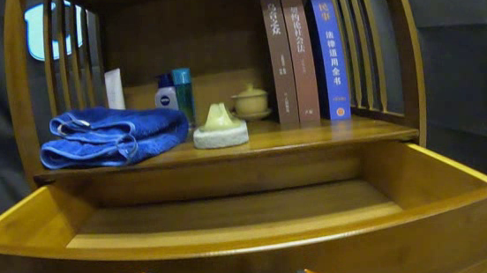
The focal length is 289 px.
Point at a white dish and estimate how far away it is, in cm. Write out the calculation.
Location: (222, 130)
Edges: (196, 128), (245, 122)
Size in the image = sqrt((245 - 196)**2 + (128 - 122)**2) = 49 px
Actual size ~ 6.5 cm
Depth = focal length * actual size / size in the image = 289 * 6.5 / 49 = 38.3 cm
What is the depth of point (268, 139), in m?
0.38
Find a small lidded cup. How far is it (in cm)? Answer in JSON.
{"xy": [252, 100], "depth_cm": 54.7}
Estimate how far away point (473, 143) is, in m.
0.63
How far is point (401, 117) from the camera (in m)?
0.35
